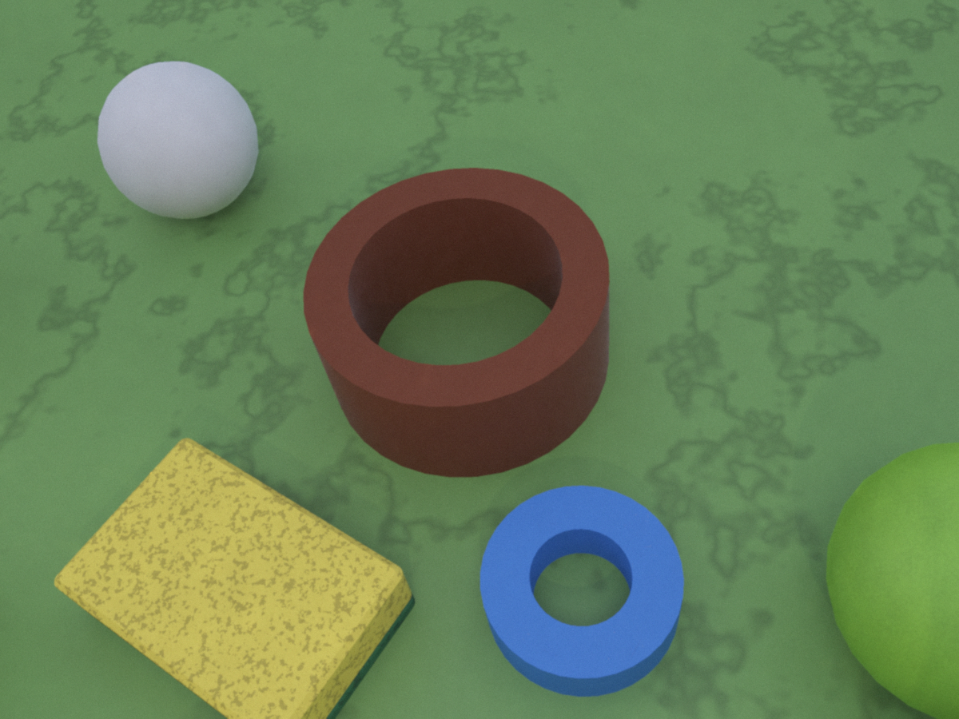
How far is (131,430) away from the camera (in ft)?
1.213

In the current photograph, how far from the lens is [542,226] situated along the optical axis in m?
0.343

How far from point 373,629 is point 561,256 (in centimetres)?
14.0

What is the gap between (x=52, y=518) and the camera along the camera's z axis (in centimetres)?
35.1

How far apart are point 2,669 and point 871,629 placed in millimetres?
274

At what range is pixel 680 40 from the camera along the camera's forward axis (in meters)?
0.469

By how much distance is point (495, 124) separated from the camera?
1.471ft

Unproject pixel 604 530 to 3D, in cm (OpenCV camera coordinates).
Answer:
(4.0, 5.5, 30.4)

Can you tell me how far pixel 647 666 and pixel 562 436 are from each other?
0.088 metres

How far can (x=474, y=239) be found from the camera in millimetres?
374

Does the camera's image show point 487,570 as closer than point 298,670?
No

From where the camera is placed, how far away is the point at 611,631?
0.936 ft

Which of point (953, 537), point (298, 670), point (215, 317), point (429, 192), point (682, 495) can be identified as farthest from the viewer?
point (215, 317)

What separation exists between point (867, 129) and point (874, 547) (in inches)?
9.34

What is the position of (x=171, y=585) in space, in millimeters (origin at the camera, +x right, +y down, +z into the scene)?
(-97, 71, 301)

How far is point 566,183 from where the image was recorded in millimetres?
421

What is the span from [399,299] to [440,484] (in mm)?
84

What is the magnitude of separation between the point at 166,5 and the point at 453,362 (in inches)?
12.09

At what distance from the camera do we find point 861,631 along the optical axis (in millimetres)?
255

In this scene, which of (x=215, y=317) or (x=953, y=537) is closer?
(x=953, y=537)

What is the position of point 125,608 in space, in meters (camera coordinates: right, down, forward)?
(-0.111, 0.078, 0.298)

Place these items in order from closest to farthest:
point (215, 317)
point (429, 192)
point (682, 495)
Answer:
point (682, 495) < point (429, 192) < point (215, 317)

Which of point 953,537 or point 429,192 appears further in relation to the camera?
point 429,192
